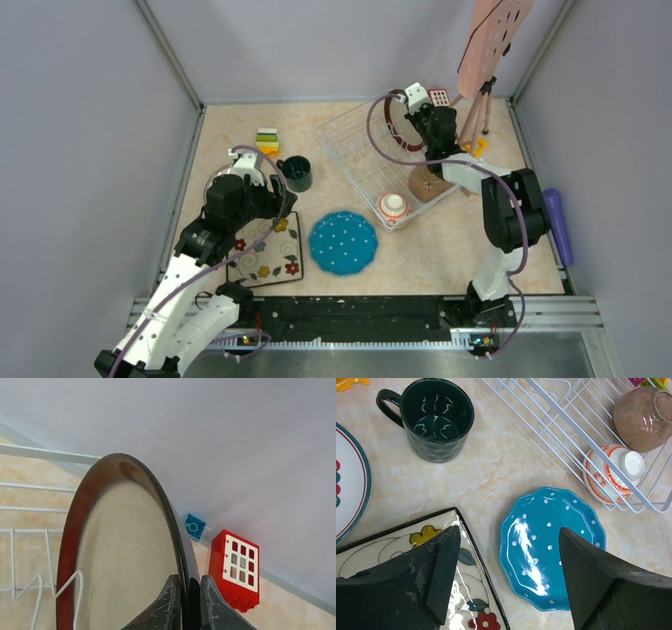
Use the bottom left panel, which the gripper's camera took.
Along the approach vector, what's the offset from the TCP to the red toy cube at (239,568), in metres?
0.151 metres.
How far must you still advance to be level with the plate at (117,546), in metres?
0.065 metres.
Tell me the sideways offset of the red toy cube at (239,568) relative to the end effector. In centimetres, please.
Right: 5.5 centimetres.
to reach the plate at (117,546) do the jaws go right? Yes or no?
No.
